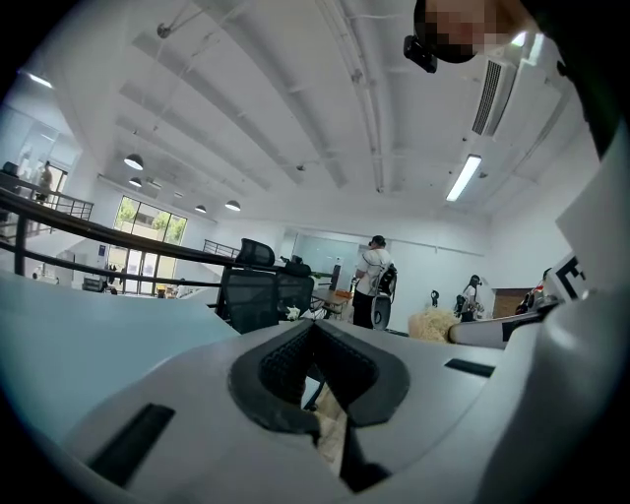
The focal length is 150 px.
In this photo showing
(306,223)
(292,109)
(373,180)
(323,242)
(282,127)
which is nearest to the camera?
(292,109)

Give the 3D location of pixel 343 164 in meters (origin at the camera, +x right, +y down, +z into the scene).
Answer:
(0.788, -1.987, 3.349)

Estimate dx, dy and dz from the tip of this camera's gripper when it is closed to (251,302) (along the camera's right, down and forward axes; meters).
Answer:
(-0.411, 0.337, 0.814)

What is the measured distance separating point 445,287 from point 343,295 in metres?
2.480

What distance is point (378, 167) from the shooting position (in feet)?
9.115

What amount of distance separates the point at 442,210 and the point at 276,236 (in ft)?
15.622

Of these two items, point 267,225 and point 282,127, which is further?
point 267,225

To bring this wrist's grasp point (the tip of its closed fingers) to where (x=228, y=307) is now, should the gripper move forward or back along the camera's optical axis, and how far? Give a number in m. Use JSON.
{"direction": "forward", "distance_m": 0.646}

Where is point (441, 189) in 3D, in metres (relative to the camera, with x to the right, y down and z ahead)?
(3.069, -1.314, 2.692)

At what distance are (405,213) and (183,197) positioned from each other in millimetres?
7493

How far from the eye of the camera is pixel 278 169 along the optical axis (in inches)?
157.55

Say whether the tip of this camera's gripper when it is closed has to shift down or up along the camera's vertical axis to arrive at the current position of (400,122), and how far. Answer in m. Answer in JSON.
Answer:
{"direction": "up", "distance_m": 2.025}

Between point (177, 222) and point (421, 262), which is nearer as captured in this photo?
point (421, 262)

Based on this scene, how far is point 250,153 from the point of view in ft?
11.329

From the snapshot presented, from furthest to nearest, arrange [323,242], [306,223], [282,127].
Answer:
1. [323,242]
2. [306,223]
3. [282,127]

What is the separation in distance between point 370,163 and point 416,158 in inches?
40.11

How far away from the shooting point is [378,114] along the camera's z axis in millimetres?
1624

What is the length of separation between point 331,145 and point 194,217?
604.4 cm

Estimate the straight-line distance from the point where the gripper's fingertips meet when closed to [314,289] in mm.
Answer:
2261

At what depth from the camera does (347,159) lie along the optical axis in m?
3.140

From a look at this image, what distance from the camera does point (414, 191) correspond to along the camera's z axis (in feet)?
10.481

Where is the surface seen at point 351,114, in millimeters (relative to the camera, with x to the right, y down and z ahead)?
(698, -2235, 1991)

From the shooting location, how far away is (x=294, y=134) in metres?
2.720

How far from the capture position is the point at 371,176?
3.401 m

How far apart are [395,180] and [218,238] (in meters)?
6.790

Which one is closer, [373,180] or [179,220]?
[373,180]

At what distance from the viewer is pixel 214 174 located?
4.429 metres
